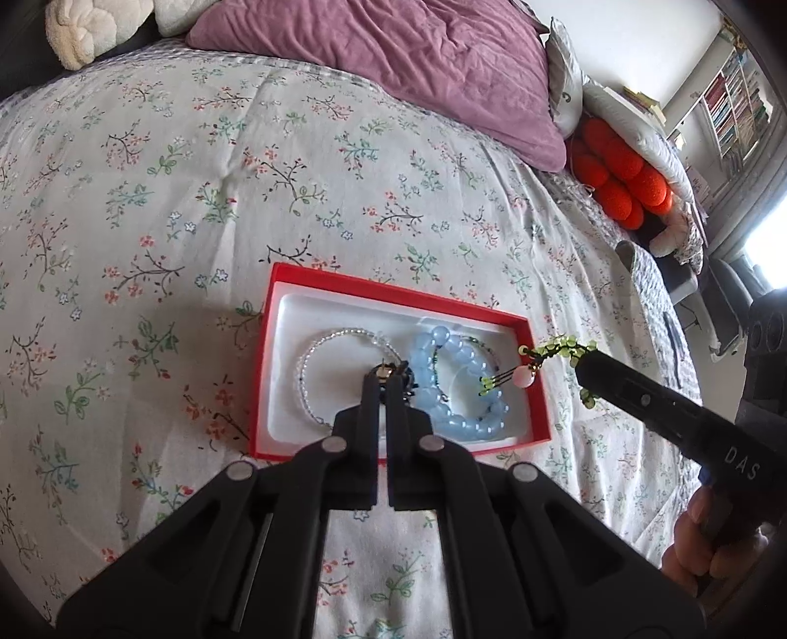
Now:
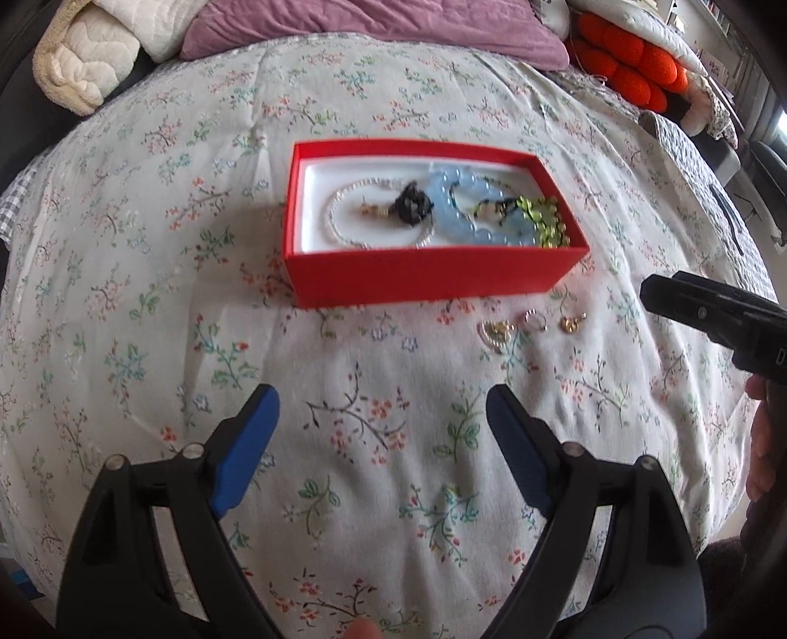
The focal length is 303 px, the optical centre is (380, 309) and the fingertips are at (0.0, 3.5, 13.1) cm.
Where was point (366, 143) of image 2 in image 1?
[357, 282]
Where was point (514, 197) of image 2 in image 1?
[494, 369]
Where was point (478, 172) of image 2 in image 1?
[464, 331]
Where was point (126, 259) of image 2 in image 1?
[53, 318]
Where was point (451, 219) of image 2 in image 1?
[430, 400]
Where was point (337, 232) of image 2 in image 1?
[305, 401]
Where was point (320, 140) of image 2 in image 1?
[305, 265]
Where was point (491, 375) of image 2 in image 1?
[431, 540]
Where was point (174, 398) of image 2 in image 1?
[114, 525]
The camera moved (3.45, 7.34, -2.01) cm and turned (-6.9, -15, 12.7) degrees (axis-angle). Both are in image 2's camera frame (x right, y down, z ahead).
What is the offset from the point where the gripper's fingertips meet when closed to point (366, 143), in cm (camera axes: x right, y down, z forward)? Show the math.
Match in image 1: (357, 282)
Lens distortion: too large to triangulate
Estimated depth ~ 17.6 cm
Right of the camera ~ -0.9 cm
Down from the camera ~ -10.8 cm
From the fingertips = (right, down, depth) - fingertips = (-0.9, -10.8, 17.6) - (0.0, 3.5, 13.1) = (-0.9, -14.3, 4.5) cm
Between the fingers? no
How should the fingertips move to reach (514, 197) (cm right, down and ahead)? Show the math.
Match in image 1: (494, 369)
Lens distortion: too large to triangulate
Estimated depth ~ 19.2 cm
Right of the camera ~ 9.6 cm
Down from the camera ~ -8.0 cm
From the fingertips = (right, down, depth) - fingertips = (9.6, -8.0, 19.2) - (0.0, 3.5, 13.1) = (9.6, -11.5, 6.1) cm
Between the fingers? no
